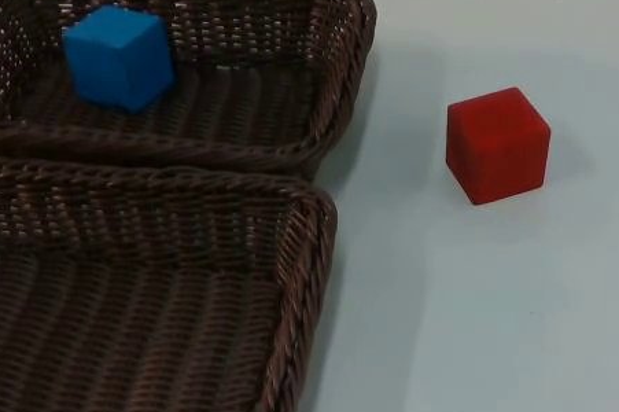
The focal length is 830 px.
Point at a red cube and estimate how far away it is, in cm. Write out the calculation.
Location: (497, 133)
Edge pixels: (446, 159), (549, 132)
Apparent size = √((549 - 446)² + (159 - 132)²) = 106 px
Actual size ≈ 7.2 cm
Distance = focal length × actual size / apparent size = 830 × 7.2 / 106 = 56.4 cm
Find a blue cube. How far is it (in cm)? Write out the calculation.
Location: (115, 48)
Edge pixels: (106, 6), (132, 111)
Apparent size = √((132 - 106)² + (111 - 6)²) = 108 px
Actual size ≈ 7.6 cm
Distance = focal length × actual size / apparent size = 830 × 7.6 / 108 = 58.4 cm
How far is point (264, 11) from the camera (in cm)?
60.7
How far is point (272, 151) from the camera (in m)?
0.483
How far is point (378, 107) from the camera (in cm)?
61.4
